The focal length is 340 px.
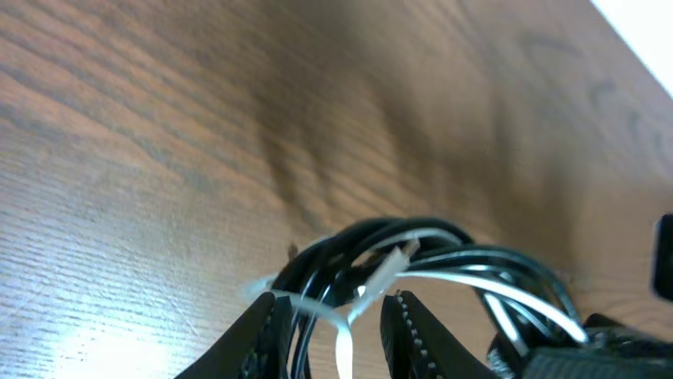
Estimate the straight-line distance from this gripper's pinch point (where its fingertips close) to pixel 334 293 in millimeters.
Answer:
17

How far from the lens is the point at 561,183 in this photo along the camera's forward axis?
0.38 meters

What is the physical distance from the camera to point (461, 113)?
12.10 inches

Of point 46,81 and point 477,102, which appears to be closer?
point 46,81

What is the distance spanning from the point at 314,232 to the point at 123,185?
0.12 m

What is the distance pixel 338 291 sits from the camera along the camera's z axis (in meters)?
0.11

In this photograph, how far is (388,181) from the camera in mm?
276

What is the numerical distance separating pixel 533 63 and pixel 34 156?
0.42 m

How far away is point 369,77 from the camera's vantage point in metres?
0.26

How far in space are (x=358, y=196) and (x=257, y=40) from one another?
130 millimetres

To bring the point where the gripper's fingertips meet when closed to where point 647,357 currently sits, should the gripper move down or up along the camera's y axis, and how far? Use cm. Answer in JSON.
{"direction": "down", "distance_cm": 2.2}

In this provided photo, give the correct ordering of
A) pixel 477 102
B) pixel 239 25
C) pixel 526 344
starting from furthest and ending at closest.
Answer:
1. pixel 477 102
2. pixel 239 25
3. pixel 526 344

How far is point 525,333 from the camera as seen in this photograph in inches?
4.53

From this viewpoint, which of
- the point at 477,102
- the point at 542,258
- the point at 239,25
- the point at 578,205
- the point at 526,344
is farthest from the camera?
the point at 578,205

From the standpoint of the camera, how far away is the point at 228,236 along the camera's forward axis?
8.72 inches

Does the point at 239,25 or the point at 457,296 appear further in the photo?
the point at 457,296

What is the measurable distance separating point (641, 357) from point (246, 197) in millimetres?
204

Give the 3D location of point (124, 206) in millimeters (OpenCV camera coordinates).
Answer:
(-123, 10, 194)

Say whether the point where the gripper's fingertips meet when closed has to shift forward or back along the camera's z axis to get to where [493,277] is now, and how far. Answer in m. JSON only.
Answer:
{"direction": "forward", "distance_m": 0.018}

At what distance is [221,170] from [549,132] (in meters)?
0.34

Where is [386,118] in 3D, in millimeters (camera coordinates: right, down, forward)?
(38, -57, 271)

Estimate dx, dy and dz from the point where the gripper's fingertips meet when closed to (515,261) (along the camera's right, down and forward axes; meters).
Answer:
(0.060, -0.010, 0.018)

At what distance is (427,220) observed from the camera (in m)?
0.12

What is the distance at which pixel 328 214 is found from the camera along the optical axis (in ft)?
0.83

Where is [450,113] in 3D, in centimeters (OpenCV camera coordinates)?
(9.9, -6.8, 30.1)

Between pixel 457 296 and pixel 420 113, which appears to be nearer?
pixel 420 113

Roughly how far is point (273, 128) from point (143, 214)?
0.10m
